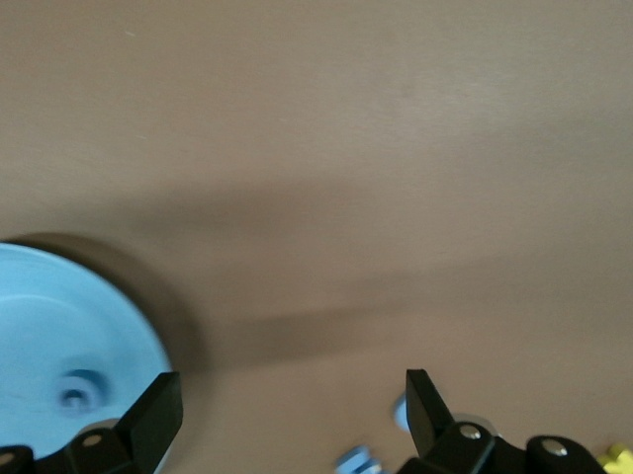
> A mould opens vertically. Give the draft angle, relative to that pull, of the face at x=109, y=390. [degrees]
89
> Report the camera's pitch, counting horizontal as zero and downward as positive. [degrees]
79
